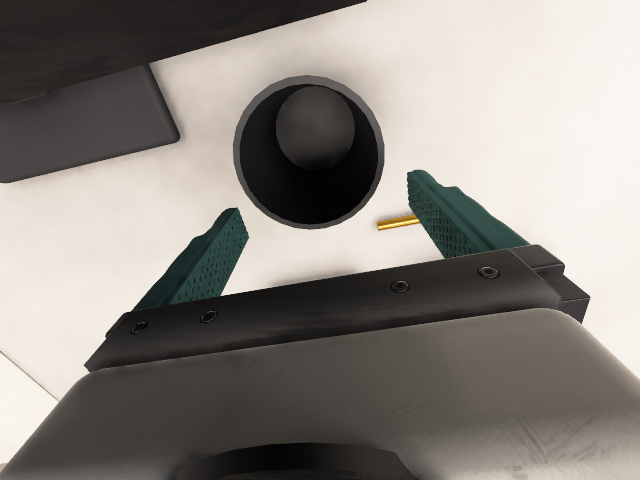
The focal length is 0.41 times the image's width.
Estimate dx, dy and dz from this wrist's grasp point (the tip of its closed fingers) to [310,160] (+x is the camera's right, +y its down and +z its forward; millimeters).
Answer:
(-12, -63, 111)

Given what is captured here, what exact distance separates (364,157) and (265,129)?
0.286 ft

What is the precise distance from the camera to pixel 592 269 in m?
0.365

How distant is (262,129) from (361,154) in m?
0.083

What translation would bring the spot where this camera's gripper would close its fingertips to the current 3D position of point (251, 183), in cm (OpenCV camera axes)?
(-4.8, -1.6, 0.3)

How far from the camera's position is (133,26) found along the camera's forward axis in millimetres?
114

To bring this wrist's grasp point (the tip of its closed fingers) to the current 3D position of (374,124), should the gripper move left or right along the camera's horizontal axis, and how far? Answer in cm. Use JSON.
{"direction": "right", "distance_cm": 3.0}

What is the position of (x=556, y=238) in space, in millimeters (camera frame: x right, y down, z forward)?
(292, -2, 343)

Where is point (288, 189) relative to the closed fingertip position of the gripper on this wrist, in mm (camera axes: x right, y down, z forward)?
(-29, -21, 52)

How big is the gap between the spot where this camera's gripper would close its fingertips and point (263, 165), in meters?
0.071

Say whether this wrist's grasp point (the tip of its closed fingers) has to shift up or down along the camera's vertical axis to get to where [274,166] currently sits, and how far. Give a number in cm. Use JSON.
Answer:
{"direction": "up", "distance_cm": 4.3}

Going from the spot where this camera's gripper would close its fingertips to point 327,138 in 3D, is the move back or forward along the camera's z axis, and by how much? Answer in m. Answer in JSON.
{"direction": "forward", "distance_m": 0.100}

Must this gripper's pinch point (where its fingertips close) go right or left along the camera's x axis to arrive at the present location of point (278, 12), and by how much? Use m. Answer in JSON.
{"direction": "left", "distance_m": 0.024}

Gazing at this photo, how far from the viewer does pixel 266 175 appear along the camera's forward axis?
0.722 feet

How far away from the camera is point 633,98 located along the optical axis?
0.872 feet

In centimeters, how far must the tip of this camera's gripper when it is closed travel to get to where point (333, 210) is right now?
2.2

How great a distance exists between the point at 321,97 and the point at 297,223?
14.5 cm

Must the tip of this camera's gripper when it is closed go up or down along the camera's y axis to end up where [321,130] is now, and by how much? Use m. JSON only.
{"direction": "up", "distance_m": 0.089}

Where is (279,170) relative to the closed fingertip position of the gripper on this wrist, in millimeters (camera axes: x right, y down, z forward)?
(-39, -41, 68)

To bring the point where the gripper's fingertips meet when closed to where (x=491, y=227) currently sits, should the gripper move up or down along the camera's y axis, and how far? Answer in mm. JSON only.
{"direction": "down", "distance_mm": 18}
